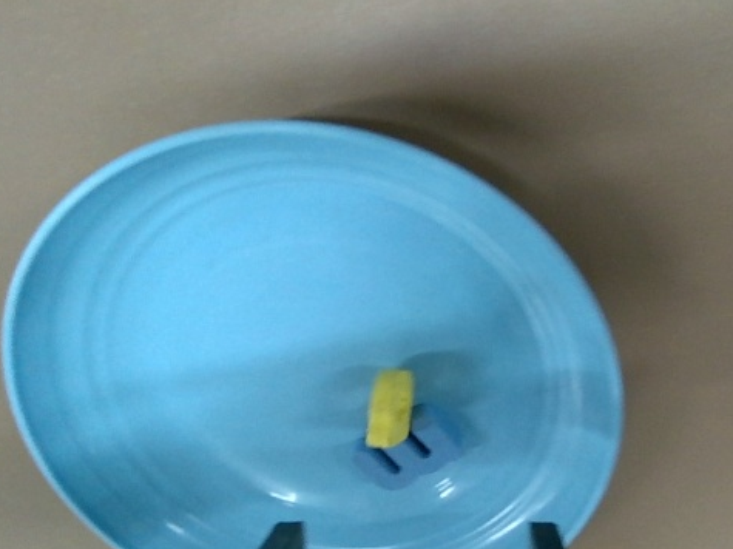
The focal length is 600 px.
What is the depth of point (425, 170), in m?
0.163
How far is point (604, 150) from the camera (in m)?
0.176
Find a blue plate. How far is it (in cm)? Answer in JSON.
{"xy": [158, 349], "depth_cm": 20.3}
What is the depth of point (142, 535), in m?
0.223
